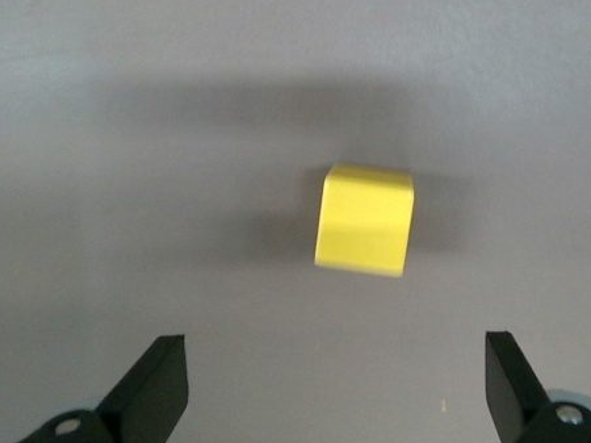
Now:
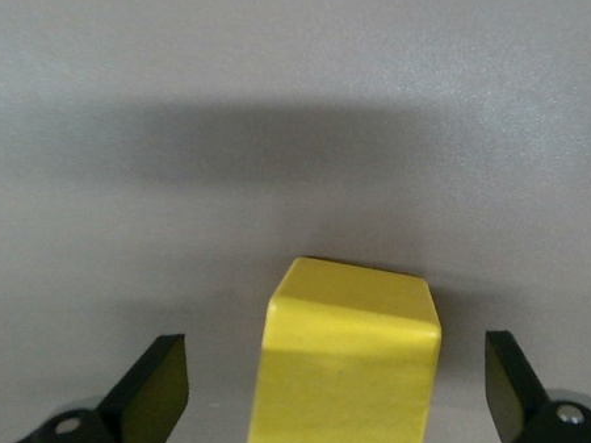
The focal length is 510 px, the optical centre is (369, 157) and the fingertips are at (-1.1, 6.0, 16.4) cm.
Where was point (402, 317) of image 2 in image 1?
[395, 188]
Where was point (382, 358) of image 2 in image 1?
[384, 209]
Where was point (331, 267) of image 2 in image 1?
[355, 166]
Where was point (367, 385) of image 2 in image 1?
[376, 223]
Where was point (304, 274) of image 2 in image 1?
[341, 168]
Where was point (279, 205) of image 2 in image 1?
[314, 138]
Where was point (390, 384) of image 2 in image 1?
[388, 221]
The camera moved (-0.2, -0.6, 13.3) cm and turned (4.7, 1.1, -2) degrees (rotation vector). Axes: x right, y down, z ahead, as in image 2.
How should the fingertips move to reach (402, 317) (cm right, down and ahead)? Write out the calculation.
In image 1: (395, 188)
Lens distortion: small
Corrected for the turn = (395, 188) rotated by (-4.7, -1.1, 2) degrees = (384, 231)
Parallax in y = 231 − 317 = -86 px
Pixels from centre = 231 − 157 = 74 px
Depth = (focal length × move down − pixels from centre × move ahead) ÷ parallax = (510 × (-0.6) − 74 × 13.3) ÷ (-86) = (-306 − 984.2) ÷ (-86) = -1290.2 ÷ (-86) = 15.0 cm
Right of the camera = (x − centre x) × depth ÷ focal length = (402 − 369) × 15.0 ÷ 510 = 1.0 cm
Down from the camera = (y − centre y) × depth ÷ focal length = (317 − 157) × 15.0 ÷ 510 = 4.7 cm
From the fingertips = (right, down, depth) − fingertips = (1.0, 4.7, 15.0) − (-1.1, 6.0, 16.4) = (2.1, -1.3, -1.4) cm
Between the fingers? maybe
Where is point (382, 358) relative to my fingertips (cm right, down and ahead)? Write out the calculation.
In image 1: (384, 209)
Lens distortion: small
Corrected for the turn = (384, 209) rotated by (-4.7, -1.1, 2) degrees = (372, 252)
Parallax in y = 252 − 358 = -106 px
Pixels from centre = 252 − 157 = 95 px
Depth = (focal length × move down − pixels from centre × move ahead) ÷ parallax = (510 × (-0.6) − 95 × 13.3) ÷ (-106) = (-306 − 1263.5) ÷ (-106) = -1569.5 ÷ (-106) = 14.8 cm
Right of the camera = (x − centre x) × depth ÷ focal length = (382 − 369) × 14.8 ÷ 510 = 0.4 cm
Down from the camera = (y − centre y) × depth ÷ focal length = (358 − 157) × 14.8 ÷ 510 = 5.8 cm
From the fingertips = (right, down, depth) − fingertips = (0.4, 5.8, 14.8) − (-1.1, 6.0, 16.4) = (1.5, -0.2, -1.6) cm
Between the fingers? yes
